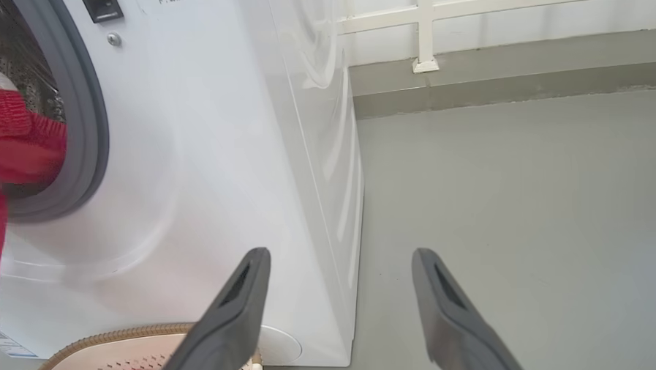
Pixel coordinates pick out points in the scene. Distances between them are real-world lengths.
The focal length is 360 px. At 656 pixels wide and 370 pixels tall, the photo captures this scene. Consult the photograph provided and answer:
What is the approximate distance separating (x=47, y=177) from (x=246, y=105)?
0.227m

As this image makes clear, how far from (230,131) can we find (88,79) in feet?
0.376

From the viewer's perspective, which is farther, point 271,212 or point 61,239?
point 61,239

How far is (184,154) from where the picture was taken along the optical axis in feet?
0.887

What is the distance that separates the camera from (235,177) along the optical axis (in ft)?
0.909

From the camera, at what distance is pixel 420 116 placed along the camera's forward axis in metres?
0.964

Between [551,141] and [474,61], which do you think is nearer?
[551,141]

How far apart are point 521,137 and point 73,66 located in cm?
82.2

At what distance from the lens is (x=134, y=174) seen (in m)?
0.311

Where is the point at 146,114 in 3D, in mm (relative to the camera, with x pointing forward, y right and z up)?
(272, -137, 53)

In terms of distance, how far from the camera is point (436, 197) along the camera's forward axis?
70.2cm

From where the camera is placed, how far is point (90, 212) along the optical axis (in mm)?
351

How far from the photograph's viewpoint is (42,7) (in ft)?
0.759

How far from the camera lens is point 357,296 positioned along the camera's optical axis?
54.8cm

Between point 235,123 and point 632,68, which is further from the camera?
point 632,68

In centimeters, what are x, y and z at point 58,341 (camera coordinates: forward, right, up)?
(49.7, -38.5, -22.3)

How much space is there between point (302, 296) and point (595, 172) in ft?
2.050

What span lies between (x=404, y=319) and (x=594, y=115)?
686 mm

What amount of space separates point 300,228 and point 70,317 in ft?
1.194

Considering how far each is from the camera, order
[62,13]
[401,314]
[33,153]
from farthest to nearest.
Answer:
[401,314]
[33,153]
[62,13]

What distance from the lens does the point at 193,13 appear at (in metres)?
0.209

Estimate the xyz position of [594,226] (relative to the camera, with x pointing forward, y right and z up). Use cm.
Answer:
(57.0, 42.7, -6.6)

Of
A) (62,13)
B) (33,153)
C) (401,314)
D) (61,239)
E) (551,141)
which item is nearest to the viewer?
(62,13)
